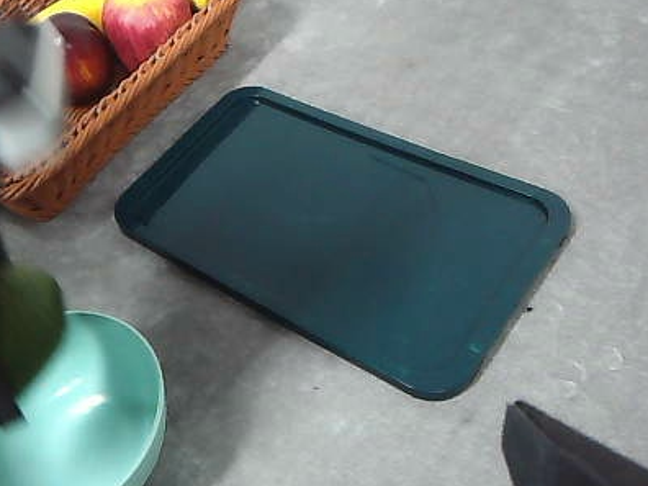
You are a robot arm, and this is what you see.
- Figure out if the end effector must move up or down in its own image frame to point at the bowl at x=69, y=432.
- Down, in the image.
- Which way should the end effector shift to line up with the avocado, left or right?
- Left!
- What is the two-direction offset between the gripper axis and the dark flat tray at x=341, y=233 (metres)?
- The sideways and vertical offset from the gripper's axis to the dark flat tray at x=341, y=233 is 0.069 m to the right and 0.088 m down.
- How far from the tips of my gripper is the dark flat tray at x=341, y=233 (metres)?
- The fingertips are 0.356 m from the dark flat tray.
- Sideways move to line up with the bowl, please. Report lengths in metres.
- Roughly 0.091 m to the left.
